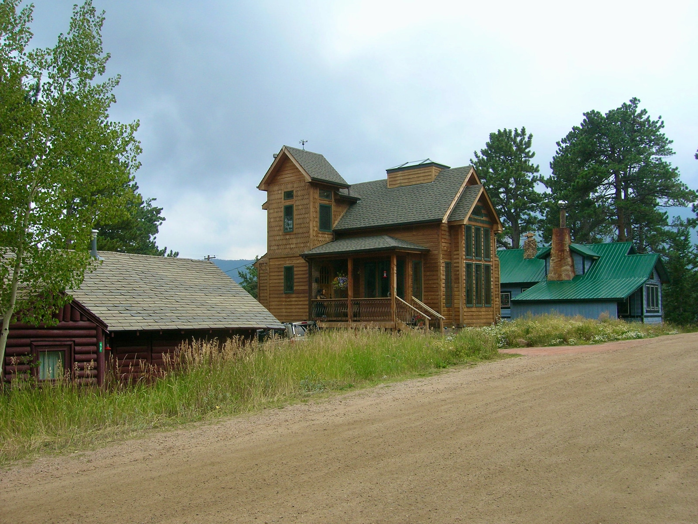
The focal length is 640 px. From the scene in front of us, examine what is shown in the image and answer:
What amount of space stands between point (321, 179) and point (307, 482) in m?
23.0

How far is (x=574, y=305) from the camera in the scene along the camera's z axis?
3481cm

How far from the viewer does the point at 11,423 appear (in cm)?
1009

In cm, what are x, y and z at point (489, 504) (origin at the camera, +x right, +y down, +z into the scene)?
(133, 230, 607)

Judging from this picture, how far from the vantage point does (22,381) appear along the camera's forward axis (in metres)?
12.7

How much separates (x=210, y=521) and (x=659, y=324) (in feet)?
112

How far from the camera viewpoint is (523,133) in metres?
57.0

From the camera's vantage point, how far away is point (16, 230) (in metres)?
11.6

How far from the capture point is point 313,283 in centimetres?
2880

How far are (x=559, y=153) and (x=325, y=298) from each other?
35480mm

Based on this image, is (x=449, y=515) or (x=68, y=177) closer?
(x=449, y=515)

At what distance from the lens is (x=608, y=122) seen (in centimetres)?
5003

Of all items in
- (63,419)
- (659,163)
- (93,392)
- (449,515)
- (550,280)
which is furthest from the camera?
(659,163)

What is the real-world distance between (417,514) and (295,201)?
24607 millimetres

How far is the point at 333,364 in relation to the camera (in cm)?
1494

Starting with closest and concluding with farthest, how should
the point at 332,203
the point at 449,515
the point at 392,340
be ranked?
the point at 449,515
the point at 392,340
the point at 332,203

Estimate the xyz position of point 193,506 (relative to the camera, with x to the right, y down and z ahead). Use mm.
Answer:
(-1511, 2375, 6215)

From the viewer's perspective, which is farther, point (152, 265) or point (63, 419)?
point (152, 265)

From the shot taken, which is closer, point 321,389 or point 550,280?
point 321,389

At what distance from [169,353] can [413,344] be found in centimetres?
668

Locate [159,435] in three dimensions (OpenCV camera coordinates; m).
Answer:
(-2.89, 2.64, 9.75)

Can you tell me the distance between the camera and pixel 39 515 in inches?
242

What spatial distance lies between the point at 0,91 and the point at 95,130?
1.73 m
